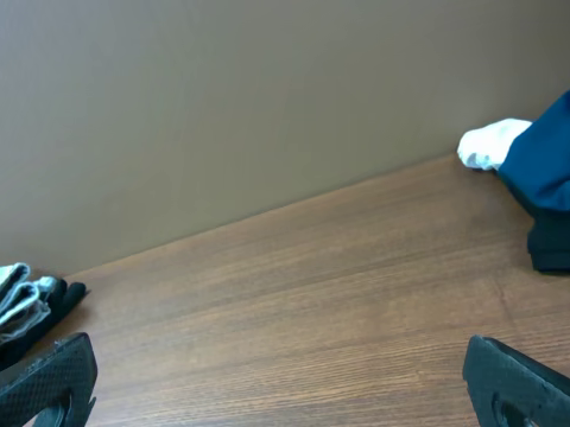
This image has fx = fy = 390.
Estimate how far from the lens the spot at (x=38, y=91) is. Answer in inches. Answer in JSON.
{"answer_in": 23.2}
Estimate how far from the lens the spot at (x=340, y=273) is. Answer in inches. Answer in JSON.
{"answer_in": 16.9}
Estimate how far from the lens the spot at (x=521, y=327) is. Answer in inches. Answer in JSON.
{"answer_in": 11.1}
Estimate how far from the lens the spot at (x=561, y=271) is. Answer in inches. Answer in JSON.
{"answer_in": 12.2}
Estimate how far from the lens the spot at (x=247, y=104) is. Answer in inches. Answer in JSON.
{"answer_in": 22.6}
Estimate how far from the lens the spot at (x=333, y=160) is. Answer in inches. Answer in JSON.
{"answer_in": 23.9}
